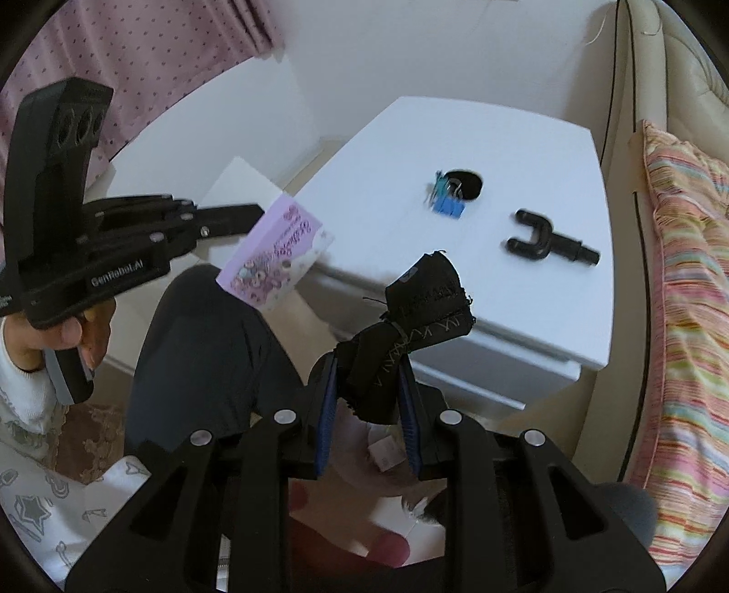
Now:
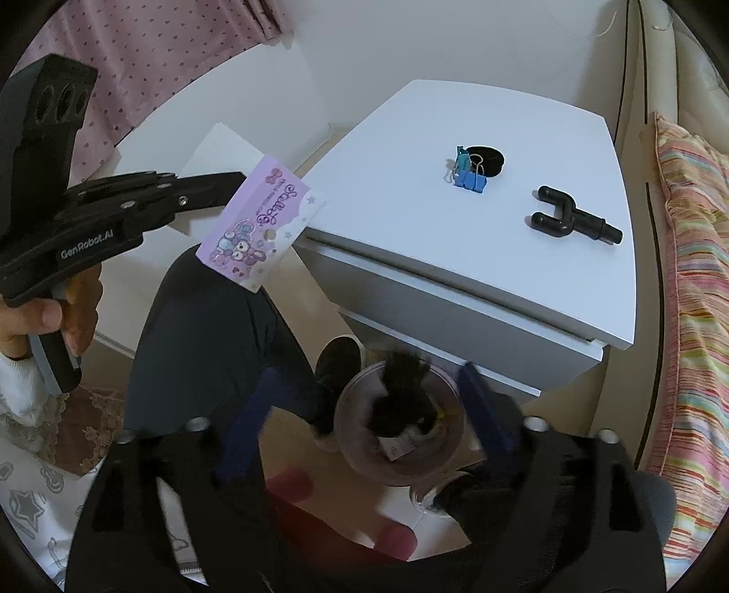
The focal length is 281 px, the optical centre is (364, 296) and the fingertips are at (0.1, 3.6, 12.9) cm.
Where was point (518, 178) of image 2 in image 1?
[496, 200]
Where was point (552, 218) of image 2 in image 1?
[527, 243]
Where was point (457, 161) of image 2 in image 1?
[436, 186]
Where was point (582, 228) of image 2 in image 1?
[558, 250]
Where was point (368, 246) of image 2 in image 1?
[358, 276]
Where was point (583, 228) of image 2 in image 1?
[559, 251]
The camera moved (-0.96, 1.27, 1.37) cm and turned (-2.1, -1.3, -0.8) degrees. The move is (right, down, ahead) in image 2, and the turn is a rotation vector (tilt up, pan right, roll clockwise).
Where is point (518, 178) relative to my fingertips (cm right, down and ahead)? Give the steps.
Same point in image 1: (496, 200)
Lens distortion: too large to triangulate
Depth ≈ 21.9 cm
Right of the camera ≈ 14.5 cm
Down from the camera ≈ -11.0 cm
From the fingertips = (right, down, depth) - fingertips = (14.5, -11.0, 21.9) - (0.1, 3.6, 12.9) = (14.4, -14.6, 9.0) cm
If I closed now, would that point be between the fingertips? no
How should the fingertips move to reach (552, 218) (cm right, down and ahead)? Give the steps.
Same point in image 1: (527, 243)
Lens distortion: too large to triangulate
Depth ≈ 17.6 cm
Right of the camera ≈ 14.6 cm
Down from the camera ≈ -6.0 cm
From the fingertips = (right, down, depth) - fingertips = (14.6, -6.0, 17.6) - (0.1, 3.6, 12.9) = (14.5, -9.6, 4.7) cm
If I closed now, would that point be between the fingertips? no
